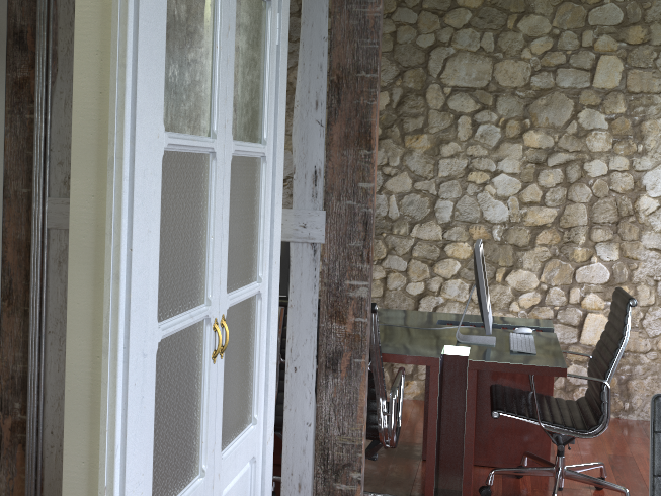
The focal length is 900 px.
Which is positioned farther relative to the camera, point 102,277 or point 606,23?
point 606,23

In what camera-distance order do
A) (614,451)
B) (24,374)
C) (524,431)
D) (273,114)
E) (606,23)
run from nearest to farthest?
(273,114) → (24,374) → (524,431) → (614,451) → (606,23)

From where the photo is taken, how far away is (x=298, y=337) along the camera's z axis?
3312 millimetres

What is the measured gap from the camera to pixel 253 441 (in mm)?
2840

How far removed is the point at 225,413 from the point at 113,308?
34.4 inches

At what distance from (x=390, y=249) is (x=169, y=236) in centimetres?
413

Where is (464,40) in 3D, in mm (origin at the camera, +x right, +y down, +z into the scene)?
(887, -1374, 5907)

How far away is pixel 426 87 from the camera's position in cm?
598

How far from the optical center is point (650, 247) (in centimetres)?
580

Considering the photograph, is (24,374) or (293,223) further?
(24,374)

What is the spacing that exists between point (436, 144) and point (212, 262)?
153 inches

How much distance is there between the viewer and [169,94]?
2.00 meters

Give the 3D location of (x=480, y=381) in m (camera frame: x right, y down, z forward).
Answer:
(0.79, 0.70, 4.79)

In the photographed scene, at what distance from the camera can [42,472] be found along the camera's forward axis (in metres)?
3.58

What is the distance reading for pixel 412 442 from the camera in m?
5.20

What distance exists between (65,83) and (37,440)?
140 centimetres

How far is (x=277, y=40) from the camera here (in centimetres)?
284

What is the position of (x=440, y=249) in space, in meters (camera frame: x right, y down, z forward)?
(0.74, 0.01, 6.06)

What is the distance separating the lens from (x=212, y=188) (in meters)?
2.32

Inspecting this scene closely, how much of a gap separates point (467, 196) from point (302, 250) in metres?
2.91

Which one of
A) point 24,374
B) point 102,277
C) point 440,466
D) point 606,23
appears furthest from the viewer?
point 606,23

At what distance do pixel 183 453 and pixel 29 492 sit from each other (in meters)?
1.59
